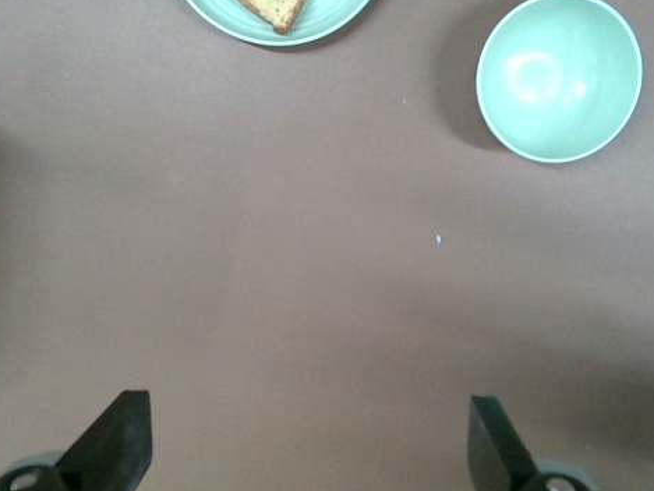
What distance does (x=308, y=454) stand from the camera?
574 millimetres

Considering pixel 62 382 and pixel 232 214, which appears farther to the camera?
pixel 62 382

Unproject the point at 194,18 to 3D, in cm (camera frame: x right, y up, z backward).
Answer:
(-11.8, 20.2, -47.6)

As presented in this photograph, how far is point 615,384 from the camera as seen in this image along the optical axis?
543 millimetres

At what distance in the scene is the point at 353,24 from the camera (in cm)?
47.1

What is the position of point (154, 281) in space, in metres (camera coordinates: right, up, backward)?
(-0.169, -0.034, -0.536)

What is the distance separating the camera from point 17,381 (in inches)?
22.30

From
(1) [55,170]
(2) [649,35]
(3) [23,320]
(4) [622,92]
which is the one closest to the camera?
(4) [622,92]

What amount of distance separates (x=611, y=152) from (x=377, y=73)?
0.756 ft

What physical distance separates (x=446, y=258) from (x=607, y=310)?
16.9cm

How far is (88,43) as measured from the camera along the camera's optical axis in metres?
0.484

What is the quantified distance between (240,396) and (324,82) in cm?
32.2

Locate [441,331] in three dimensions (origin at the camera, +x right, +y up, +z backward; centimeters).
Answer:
(11.4, -8.5, -53.7)

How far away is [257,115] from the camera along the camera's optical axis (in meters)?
0.494

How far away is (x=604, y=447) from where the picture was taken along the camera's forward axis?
0.560 meters

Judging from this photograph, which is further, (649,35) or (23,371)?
(23,371)

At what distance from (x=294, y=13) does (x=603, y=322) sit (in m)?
0.414

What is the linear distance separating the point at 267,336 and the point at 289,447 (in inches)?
4.88

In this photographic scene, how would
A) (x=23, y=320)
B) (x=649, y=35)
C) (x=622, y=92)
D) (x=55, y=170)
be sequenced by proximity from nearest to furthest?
(x=622, y=92) → (x=649, y=35) → (x=55, y=170) → (x=23, y=320)

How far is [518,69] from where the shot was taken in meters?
0.464

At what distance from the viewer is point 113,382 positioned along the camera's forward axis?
0.563m

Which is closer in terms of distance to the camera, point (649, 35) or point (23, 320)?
point (649, 35)

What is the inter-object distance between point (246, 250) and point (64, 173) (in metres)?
0.185
